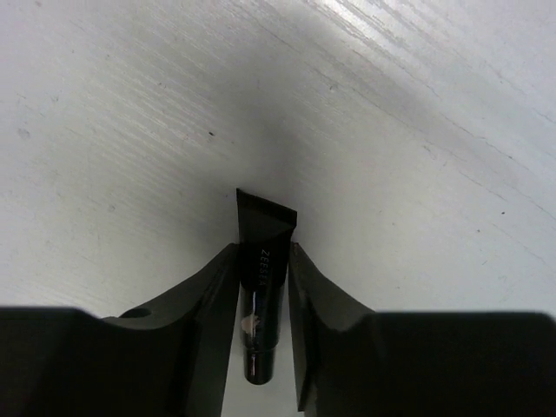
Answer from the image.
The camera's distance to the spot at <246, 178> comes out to 13.3 centimeters.
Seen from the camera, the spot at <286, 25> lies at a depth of 10.8 centimeters.
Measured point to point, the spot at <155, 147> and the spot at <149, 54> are 3.2 centimeters apart.
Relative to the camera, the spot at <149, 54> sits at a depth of 11.2 centimeters.
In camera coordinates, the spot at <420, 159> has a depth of 12.9 centimeters.
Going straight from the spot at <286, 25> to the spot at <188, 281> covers 8.6 centimeters.
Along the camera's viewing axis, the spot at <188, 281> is 9.9 centimeters out.
